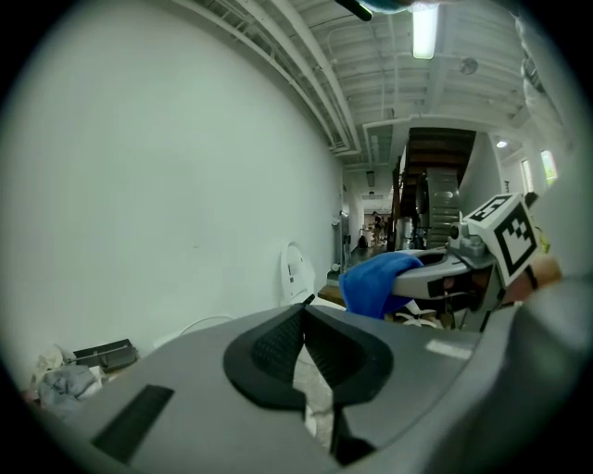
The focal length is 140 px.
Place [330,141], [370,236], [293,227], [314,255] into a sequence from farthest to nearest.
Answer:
[370,236] → [330,141] → [314,255] → [293,227]

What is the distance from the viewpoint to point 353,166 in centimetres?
320.9

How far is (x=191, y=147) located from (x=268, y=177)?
58.2 cm

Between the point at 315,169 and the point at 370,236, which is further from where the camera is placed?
the point at 370,236

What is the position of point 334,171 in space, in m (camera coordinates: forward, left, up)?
(2.556, -0.707, 1.263)

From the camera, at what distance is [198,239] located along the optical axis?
2.001 feet

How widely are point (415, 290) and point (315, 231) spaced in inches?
66.14

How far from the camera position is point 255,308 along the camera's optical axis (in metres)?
0.921

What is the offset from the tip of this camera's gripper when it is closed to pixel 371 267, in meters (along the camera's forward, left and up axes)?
(0.052, -0.083, 0.014)

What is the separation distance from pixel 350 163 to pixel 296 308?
12.726ft

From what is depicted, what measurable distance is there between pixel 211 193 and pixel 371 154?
316.0 cm

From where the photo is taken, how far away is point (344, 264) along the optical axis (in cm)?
237.0

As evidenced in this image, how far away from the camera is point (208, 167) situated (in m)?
0.625

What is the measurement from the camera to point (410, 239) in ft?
7.626

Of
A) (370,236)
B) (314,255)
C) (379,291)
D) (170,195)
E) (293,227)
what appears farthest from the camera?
(370,236)

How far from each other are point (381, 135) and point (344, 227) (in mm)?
1887

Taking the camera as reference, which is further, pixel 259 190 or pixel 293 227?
pixel 293 227

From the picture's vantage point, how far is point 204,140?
22.85 inches

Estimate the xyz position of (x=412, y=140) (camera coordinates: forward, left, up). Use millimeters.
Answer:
(1757, -1999, 1686)

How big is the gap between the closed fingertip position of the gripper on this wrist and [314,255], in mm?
1689

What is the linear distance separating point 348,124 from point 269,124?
52.05 inches

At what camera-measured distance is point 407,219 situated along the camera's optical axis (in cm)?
245.7

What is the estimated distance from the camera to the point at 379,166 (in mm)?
3068

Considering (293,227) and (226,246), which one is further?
(293,227)

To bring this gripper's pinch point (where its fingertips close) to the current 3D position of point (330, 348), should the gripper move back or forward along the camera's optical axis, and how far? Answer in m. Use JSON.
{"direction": "back", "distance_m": 0.040}

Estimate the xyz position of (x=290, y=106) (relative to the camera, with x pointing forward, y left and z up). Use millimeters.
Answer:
(1229, 93, 1458)

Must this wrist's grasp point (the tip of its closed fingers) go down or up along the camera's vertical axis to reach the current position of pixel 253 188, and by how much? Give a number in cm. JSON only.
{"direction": "up", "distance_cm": 38.1}
